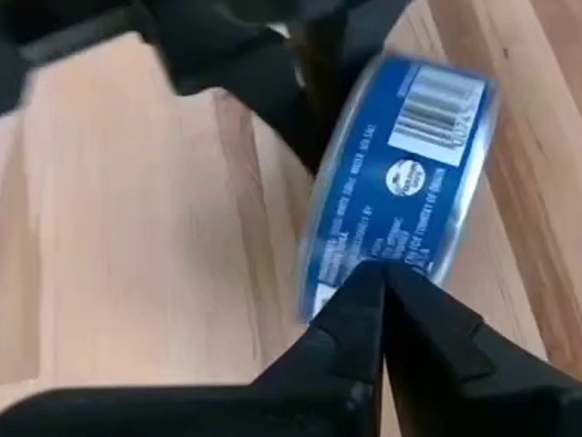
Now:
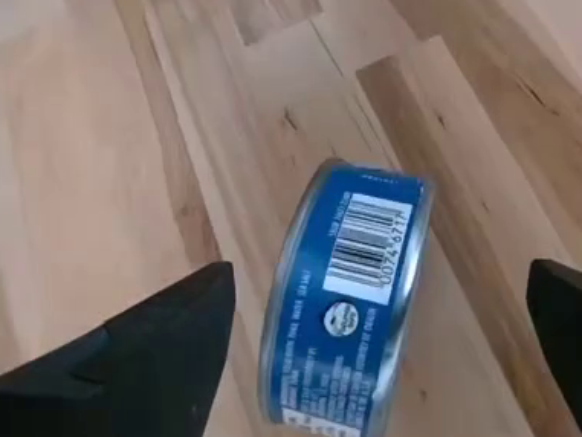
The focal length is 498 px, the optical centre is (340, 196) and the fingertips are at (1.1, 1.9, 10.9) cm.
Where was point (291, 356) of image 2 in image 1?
[341, 217]
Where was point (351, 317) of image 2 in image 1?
[417, 176]
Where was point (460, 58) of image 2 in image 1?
out of view
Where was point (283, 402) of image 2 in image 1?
[321, 277]
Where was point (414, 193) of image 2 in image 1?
[485, 80]
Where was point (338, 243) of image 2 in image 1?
[407, 104]
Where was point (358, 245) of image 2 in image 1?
[428, 107]
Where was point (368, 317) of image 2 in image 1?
[436, 177]
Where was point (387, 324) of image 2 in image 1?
[453, 188]
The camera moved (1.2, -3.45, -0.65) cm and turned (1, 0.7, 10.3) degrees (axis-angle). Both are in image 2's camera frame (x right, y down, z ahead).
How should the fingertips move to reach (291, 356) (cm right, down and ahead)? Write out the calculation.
Match in image 1: (341, 217)
Lens distortion: small
With the camera's turn undone = (341, 217) rotated by (-1, -0.7, -10.3) degrees = (339, 226)
Shift in y = 226 - 356 = -130 px
Pixels from centre = 226 - 196 = 30 px
Depth = (focal length * move down - pixels from centre * move ahead) / shift = (498 * (-3.45) - 30 * (-0.65)) / (-130) = (-1718.1 - (-19.5)) / (-130) = -1698.6 / (-130) = 13.1 cm
Right of the camera = (x - centre x) * depth / focal length = (291 - 340) * 13.1 / 498 = -1.3 cm
Down from the camera = (y - centre y) * depth / focal length = (356 - 196) * 13.1 / 498 = 4.2 cm
From the fingertips = (right, down, depth) - fingertips = (-1.3, 4.2, 13.1) - (1.1, 1.9, 10.9) = (-2.4, 2.3, 2.2) cm
Would the fingertips close on that exact spot? no
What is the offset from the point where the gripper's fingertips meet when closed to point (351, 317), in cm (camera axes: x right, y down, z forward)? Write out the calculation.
Match in image 1: (417, 176)
Lens distortion: small
With the camera's turn undone = (417, 176) rotated by (-1, -0.7, -10.3) degrees = (407, 172)
Shift in y = 172 - 317 = -145 px
Pixels from centre = 172 - 196 = -24 px
Depth = (focal length * move down - pixels from centre * move ahead) / shift = (498 * (-3.45) - (-24) * (-0.65)) / (-145) = (-1718.1 - 15.6) / (-145) = -1733.7 / (-145) = 12.0 cm
Right of the camera = (x - centre x) * depth / focal length = (351 - 340) * 12.0 / 498 = 0.3 cm
Down from the camera = (y - centre y) * depth / focal length = (317 - 196) * 12.0 / 498 = 2.9 cm
From the fingertips = (right, down, depth) - fingertips = (0.3, 2.9, 12.0) - (1.1, 1.9, 10.9) = (-0.8, 1.0, 1.1) cm
Would the fingertips close on that exact spot? maybe
